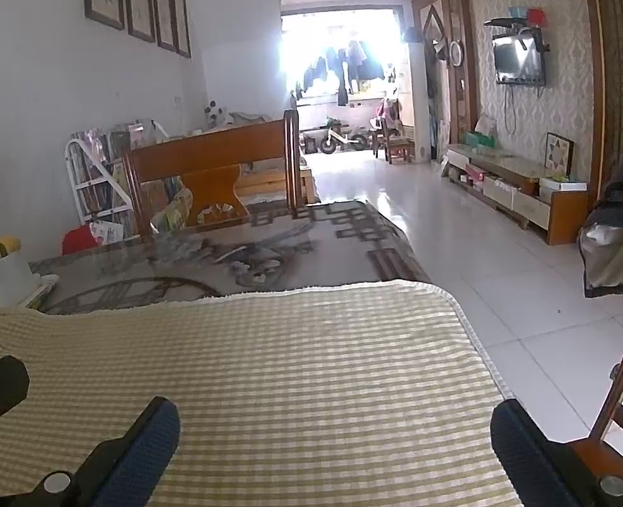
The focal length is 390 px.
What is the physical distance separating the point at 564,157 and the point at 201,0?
10.898ft

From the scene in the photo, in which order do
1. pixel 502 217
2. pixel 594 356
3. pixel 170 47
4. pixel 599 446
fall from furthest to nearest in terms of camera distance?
pixel 502 217 → pixel 170 47 → pixel 594 356 → pixel 599 446

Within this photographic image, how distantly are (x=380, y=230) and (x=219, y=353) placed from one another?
1.215 ft

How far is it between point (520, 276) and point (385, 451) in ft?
6.651

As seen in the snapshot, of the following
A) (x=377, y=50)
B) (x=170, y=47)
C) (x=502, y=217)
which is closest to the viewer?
(x=170, y=47)

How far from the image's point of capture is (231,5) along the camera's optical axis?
3063 mm

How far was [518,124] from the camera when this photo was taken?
117.24 inches

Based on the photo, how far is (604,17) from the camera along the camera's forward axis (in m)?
1.542

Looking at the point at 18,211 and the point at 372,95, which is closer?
the point at 18,211

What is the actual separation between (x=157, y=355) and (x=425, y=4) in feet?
17.580

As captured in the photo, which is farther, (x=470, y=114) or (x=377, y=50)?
(x=377, y=50)

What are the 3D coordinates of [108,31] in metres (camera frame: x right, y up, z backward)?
(-0.950, 1.057, -1.419)

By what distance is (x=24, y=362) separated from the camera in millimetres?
400

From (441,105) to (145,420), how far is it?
5.065 meters

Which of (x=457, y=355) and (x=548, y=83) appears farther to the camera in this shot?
(x=548, y=83)

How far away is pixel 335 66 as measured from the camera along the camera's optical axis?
493.1 cm

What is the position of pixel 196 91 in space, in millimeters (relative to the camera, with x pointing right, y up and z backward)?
(-1033, 1459, -3166)

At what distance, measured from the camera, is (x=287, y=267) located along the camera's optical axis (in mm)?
559

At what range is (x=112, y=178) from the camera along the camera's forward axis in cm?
114.2

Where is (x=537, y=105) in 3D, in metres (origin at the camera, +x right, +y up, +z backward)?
(1.810, 1.265, -2.629)

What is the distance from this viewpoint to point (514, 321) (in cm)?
158.2

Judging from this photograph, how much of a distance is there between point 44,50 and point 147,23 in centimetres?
120.4

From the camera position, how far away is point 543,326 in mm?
1498
